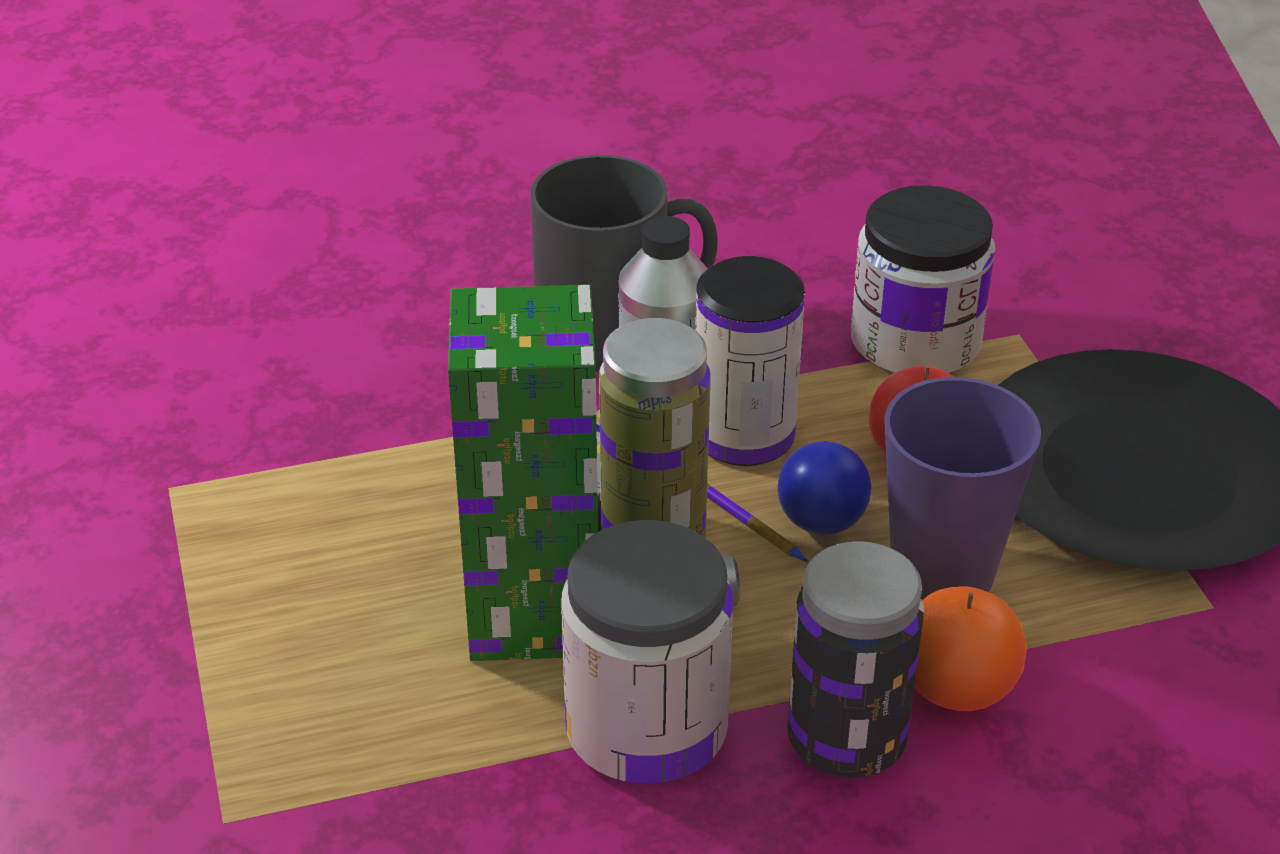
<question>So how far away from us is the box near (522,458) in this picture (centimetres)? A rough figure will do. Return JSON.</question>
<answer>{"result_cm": 105}</answer>
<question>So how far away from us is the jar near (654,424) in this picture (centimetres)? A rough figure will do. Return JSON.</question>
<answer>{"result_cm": 112}</answer>
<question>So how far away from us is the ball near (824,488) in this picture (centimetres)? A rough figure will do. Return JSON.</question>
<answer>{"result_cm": 119}</answer>
